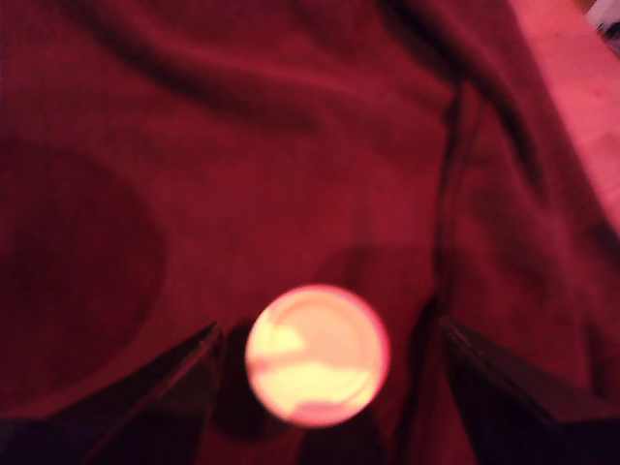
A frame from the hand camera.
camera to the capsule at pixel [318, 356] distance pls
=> Looks like 11.2 cm.
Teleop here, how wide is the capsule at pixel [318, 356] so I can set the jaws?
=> Roughly 3.7 cm.
